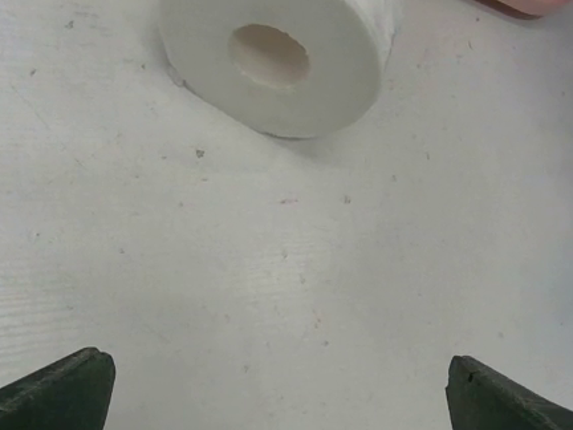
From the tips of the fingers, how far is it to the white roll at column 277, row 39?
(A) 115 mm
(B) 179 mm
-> (B)
